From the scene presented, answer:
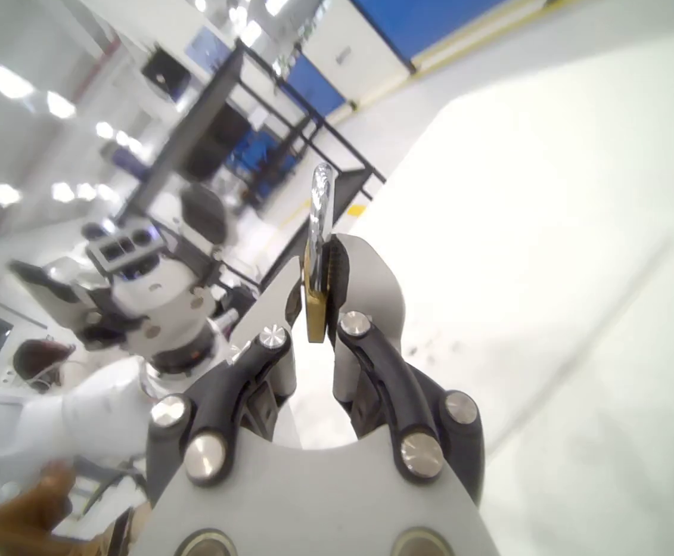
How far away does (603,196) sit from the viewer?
0.758 feet

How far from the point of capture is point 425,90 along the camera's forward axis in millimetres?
2196

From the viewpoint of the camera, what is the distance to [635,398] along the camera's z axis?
16.1cm

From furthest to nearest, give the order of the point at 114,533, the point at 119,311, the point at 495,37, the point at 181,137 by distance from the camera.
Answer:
the point at 495,37 > the point at 181,137 > the point at 114,533 > the point at 119,311

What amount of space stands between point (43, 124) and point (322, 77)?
5.064 m

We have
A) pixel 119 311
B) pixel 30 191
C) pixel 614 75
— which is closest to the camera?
pixel 119 311

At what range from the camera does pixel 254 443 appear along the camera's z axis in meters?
0.067

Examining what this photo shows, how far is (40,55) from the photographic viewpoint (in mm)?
3377

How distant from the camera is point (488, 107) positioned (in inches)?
16.44

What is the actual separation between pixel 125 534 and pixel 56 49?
6190mm

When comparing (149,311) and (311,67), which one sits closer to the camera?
(149,311)

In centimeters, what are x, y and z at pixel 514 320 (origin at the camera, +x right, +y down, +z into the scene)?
(14.8, 3.5, 24.0)

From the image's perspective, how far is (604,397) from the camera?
17.3 centimetres

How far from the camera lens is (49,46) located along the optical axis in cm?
338.6

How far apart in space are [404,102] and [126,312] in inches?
109.84

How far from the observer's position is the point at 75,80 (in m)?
4.203

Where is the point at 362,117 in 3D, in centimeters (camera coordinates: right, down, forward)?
(30.0, -185.9, 315.9)

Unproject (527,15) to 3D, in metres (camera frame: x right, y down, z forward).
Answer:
(1.210, -1.655, 1.607)

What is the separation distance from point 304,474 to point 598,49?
6.087ft

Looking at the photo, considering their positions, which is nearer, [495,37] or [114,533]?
[114,533]

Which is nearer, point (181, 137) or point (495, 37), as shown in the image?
point (181, 137)

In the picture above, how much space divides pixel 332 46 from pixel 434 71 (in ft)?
3.739

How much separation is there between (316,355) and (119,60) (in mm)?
6775
